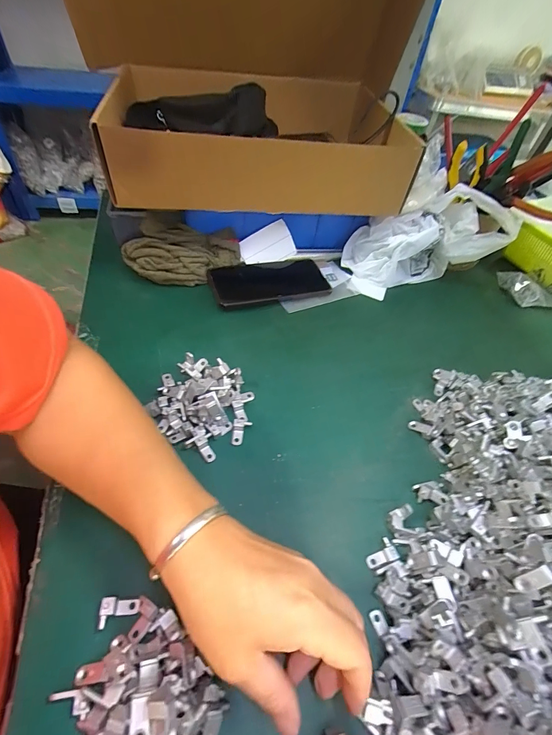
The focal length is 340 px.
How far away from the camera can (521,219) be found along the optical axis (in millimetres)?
441

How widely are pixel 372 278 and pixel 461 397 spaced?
214mm

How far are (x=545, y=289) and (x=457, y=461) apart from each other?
378 mm

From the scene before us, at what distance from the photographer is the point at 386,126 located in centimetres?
44.8

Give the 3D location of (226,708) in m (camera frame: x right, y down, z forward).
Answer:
(-0.030, 0.207, 0.208)

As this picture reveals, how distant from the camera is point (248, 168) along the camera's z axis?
0.420 m

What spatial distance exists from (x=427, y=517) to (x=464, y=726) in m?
0.133

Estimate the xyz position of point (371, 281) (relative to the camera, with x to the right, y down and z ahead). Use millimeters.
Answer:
(139, -126, 500)

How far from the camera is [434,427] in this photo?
1.139ft

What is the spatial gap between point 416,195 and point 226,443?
1.395 feet

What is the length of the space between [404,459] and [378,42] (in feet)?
1.942

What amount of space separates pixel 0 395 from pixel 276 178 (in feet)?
1.320

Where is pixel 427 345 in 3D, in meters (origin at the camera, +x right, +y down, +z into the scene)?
(0.192, -0.028, 0.435)

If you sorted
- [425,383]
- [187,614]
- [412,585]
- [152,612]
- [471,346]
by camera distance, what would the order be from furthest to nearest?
[471,346] → [425,383] → [412,585] → [152,612] → [187,614]

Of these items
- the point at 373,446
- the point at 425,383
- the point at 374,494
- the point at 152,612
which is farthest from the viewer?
the point at 425,383

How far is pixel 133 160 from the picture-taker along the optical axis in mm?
393

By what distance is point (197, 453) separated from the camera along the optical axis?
1.027 feet

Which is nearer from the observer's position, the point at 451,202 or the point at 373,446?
the point at 373,446

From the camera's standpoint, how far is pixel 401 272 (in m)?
0.488

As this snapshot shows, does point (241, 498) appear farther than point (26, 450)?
Yes

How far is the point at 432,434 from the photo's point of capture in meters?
0.343

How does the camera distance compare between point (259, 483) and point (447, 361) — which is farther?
point (447, 361)

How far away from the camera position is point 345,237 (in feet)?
1.697
